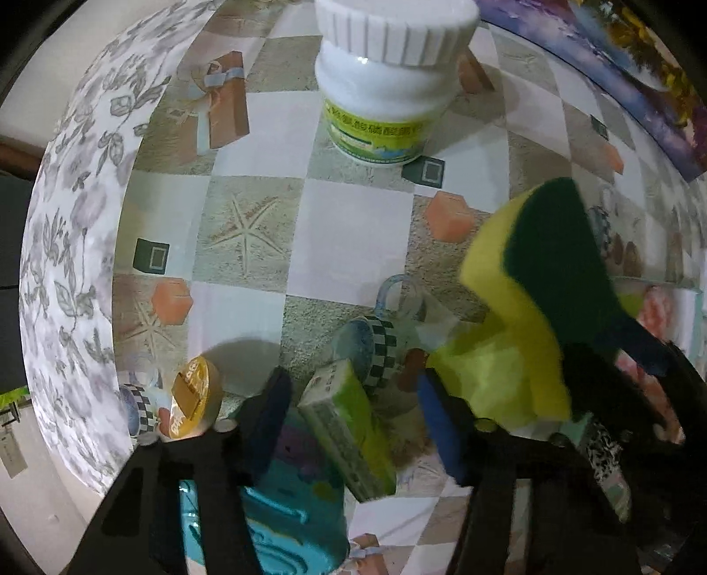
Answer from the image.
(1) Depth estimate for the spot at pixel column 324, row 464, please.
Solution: 108 mm.
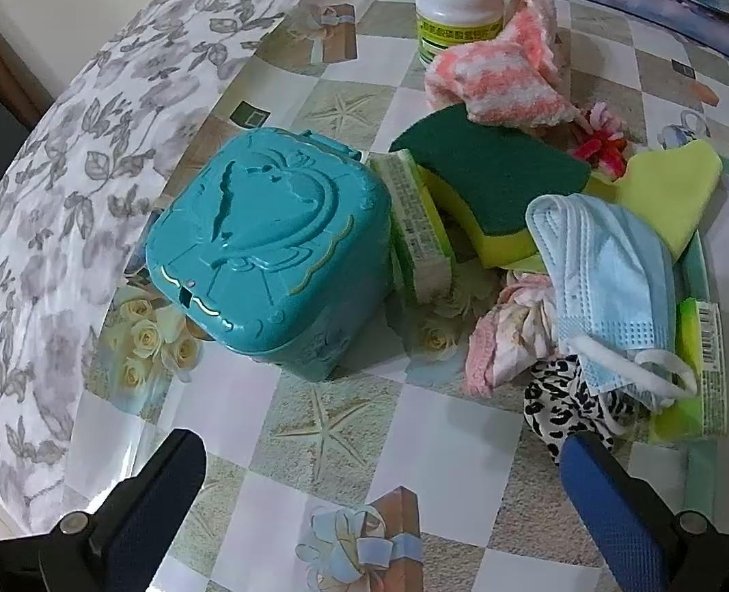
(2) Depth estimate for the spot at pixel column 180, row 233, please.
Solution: 145 mm.
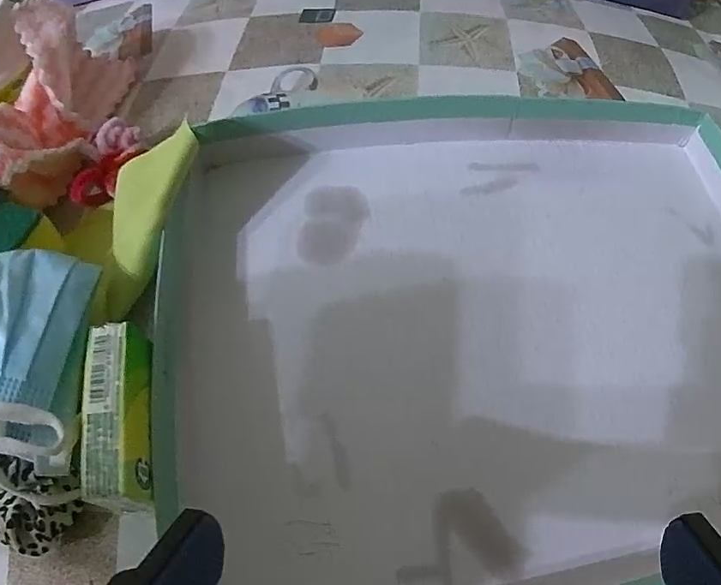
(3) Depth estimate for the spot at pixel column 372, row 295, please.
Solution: 227 mm.
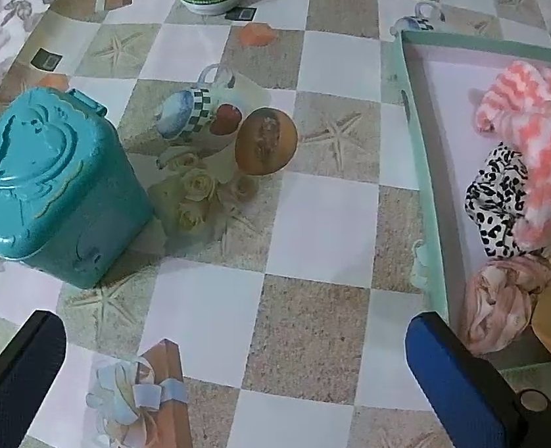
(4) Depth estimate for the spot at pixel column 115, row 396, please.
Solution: 201 mm.
